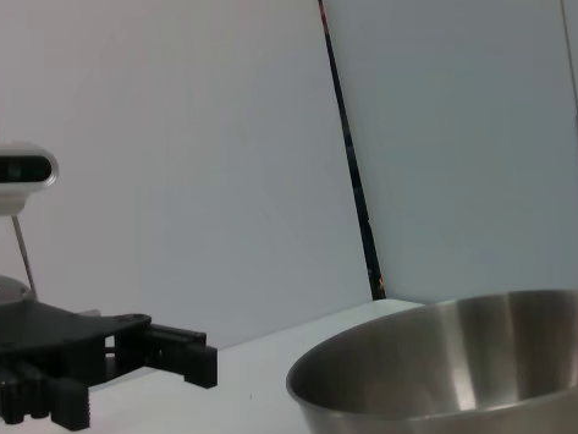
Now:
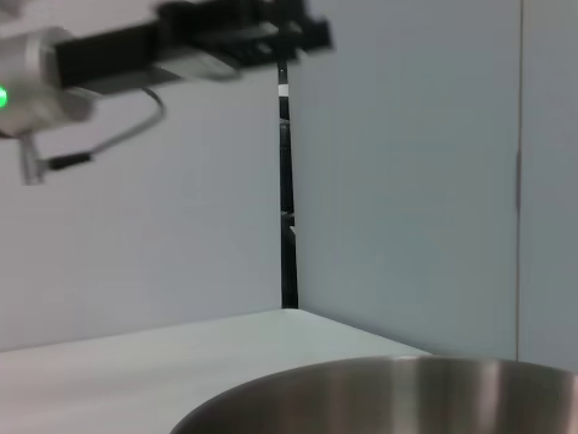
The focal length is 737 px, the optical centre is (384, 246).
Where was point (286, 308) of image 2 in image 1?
[376, 300]
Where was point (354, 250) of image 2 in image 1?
[431, 235]
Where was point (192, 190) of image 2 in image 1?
[270, 204]
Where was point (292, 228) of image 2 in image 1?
[368, 224]
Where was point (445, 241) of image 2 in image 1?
[518, 212]
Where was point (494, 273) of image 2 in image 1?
[571, 235]
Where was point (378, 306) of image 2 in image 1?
[463, 284]
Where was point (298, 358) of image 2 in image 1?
hidden
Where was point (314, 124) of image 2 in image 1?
[373, 122]
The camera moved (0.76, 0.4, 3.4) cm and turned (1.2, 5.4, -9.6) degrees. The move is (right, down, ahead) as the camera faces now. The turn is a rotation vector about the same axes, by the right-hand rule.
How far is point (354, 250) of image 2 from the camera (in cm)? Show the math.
In image 1: (431, 235)
Lens distortion: small
Without the rotation = (431, 235) rotated by (-1.2, -5.4, 9.6) degrees = (362, 253)
Shift in x = 362 − 354 = 8 px, too small to triangulate
Depth by eye ≈ 85.1 cm
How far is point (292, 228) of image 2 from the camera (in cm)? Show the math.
In image 1: (368, 224)
Lens distortion: small
Without the rotation = (368, 224) rotated by (-1.2, -5.4, 9.6) degrees = (301, 231)
Shift in x = 301 − 292 = 9 px, too small to triangulate
Depth by eye ≈ 96.9 cm
